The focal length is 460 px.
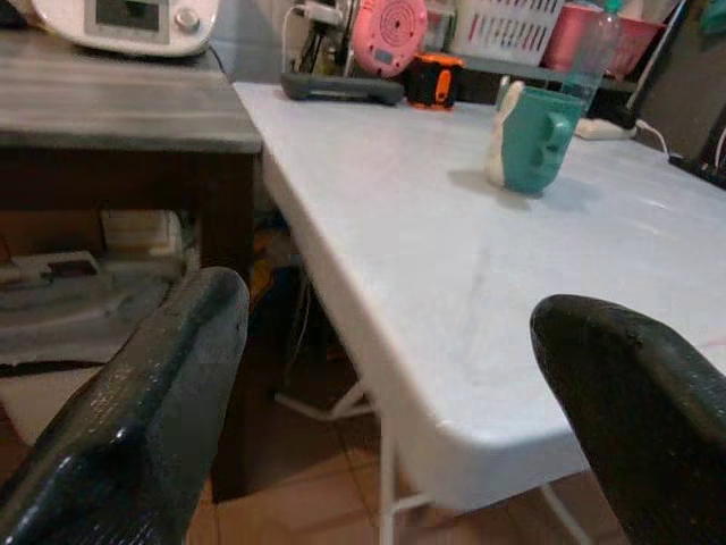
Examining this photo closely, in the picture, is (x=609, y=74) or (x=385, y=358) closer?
(x=385, y=358)

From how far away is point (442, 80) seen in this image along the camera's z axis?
2.533 ft

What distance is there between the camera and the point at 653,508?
6.8cm

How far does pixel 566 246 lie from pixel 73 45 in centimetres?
84.9

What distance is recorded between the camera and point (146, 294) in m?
0.939

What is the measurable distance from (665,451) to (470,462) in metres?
0.132

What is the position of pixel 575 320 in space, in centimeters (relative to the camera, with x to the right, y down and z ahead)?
(4.0, 0.9, 8.8)

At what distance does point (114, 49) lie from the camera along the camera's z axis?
0.712 m

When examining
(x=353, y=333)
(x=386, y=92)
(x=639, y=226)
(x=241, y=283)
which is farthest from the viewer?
(x=386, y=92)

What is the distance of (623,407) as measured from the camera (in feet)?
0.239

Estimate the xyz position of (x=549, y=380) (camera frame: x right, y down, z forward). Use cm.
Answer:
(3.9, 2.3, 9.8)

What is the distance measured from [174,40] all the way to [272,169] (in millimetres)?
452

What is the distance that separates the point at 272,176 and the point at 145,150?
13.4 centimetres

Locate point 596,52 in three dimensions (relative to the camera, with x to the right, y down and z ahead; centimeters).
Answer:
(44.4, -42.6, 88.9)

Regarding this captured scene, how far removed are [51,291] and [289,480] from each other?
598 mm

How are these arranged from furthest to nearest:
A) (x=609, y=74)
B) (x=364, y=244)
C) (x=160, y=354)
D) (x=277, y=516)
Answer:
(x=609, y=74) → (x=277, y=516) → (x=364, y=244) → (x=160, y=354)

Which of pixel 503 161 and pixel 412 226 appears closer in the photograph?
pixel 412 226

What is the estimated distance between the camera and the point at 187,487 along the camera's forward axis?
0.229 ft

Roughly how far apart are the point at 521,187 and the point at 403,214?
0.482ft

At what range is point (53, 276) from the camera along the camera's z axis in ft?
3.020

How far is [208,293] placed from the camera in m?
0.083

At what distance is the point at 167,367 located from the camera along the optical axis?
64mm

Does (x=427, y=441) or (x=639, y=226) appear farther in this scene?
(x=639, y=226)
